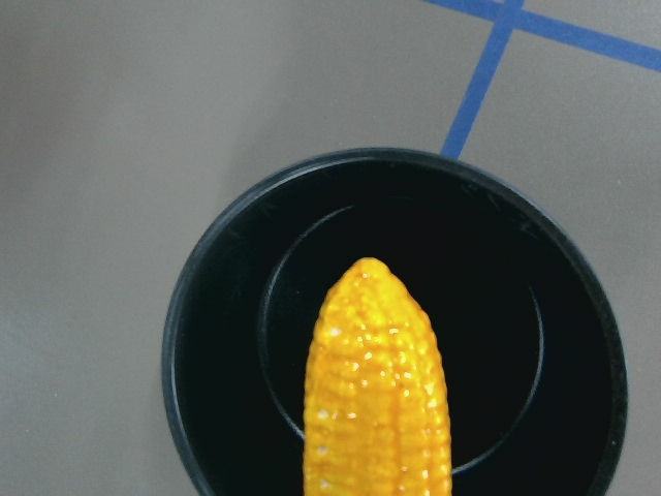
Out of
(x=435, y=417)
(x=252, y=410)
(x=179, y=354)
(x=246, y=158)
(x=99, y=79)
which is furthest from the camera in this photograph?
(x=99, y=79)

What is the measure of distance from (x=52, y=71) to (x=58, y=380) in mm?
200

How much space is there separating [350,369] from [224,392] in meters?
0.091

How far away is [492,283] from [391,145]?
0.296ft

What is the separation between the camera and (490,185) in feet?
0.544

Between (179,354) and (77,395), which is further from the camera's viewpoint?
(77,395)

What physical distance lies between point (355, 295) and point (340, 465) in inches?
2.27

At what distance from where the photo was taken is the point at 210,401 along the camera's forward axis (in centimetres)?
21.5

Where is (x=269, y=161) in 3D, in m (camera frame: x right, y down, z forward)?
(-0.036, -0.049, 0.275)

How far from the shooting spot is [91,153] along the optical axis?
0.301 m

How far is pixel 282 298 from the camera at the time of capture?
26.7cm

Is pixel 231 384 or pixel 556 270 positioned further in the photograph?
pixel 231 384

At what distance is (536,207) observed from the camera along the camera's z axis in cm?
16.3

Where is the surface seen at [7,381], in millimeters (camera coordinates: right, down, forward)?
(-216, 91, 318)

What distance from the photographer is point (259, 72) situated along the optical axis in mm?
276

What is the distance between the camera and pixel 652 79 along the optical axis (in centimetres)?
23.1

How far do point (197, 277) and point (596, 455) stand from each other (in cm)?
16.0

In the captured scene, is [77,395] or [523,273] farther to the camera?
[77,395]

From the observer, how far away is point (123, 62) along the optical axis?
0.969 feet

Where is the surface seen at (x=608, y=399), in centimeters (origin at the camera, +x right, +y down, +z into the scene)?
(9.5, 5.2, 16.3)

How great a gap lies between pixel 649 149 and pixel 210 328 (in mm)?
227

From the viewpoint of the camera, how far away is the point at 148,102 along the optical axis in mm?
292

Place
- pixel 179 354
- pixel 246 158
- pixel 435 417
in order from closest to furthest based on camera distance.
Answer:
pixel 435 417 → pixel 179 354 → pixel 246 158
